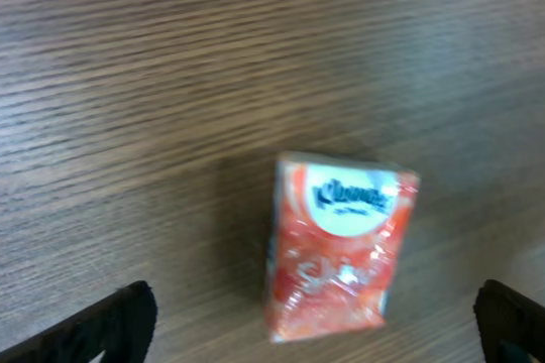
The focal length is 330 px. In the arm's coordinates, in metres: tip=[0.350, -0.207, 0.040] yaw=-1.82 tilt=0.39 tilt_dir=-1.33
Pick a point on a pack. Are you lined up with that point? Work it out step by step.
Pack: pixel (338, 245)
Where the gripper would land: (289, 254)
Error right in the image ~ 0.019 m
Error up in the image ~ 0.003 m
Image right, in the arm's axes = (cos(yaw), sin(yaw)) = (cos(-1.82), sin(-1.82)) = (-0.247, -0.969)
Image up, in the arm's axes = (-sin(yaw), cos(yaw)) = (0.969, -0.247)
Move = error right * image right + error up * image up = 0.019 * (-0.247, -0.969) + 0.003 * (0.969, -0.247) = (-0.002, -0.019) m
Target = tip + move = (0.350, -0.207) + (-0.002, -0.019) = (0.348, -0.226) m
Distance to move = sqrt((-0.002)**2 + (-0.019)**2) = 0.019 m
Lined up (within 0.02 m)? 0.019 < 0.02, so yes
